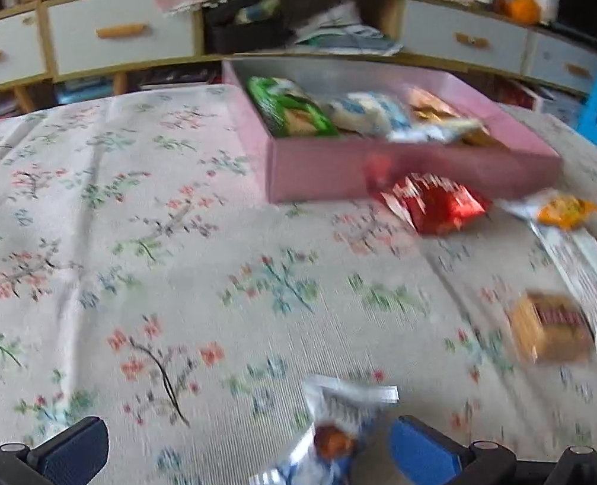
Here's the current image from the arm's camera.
the blue-and-white snack near (319, 456) distance from viewpoint - 5.4 in
straight-line distance the spot at (399, 412) to the worktop near (63, 270) - 7.4 in
the blue-and-white snack near (319, 456) to the spot at (583, 437) straight line - 5.3 in
more remote of the worktop near (63, 270) and the spot at (176, 6) - The spot at (176, 6)
the spot at (136, 315) depth - 7.8 in
the spot at (399, 412) depth estimate - 6.7 in
